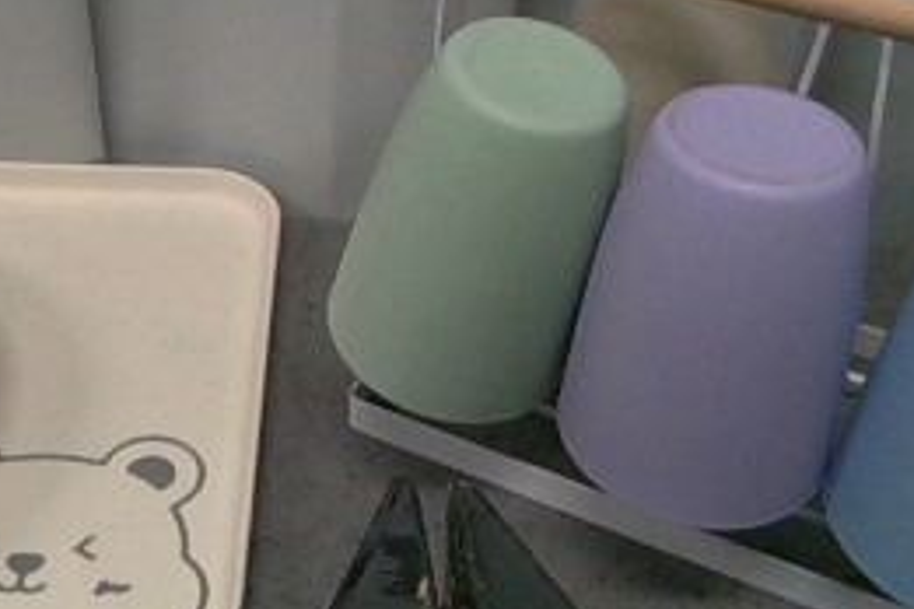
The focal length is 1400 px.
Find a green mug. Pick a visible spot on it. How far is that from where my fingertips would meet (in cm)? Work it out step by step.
Where the fingertips would meet: pixel (391, 516), depth ≈ 10.0 cm
Green mug: pixel (471, 246), depth ≈ 38.5 cm
Forward = object depth - fingertip depth = 38.5 - 10.0 = 28.5 cm
Right of the fingertips ≈ 4.4 cm
Down from the fingertips ≈ -1.0 cm
Distance = sqrt(forward^2 + right^2 + down^2) = sqrt(28.5^2 + 4.4^2 + (-1.0)^2) = 28.9 cm
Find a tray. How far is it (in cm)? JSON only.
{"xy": [120, 281], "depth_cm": 56.9}
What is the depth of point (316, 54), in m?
0.570
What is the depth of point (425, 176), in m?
0.387
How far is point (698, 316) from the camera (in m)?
0.351
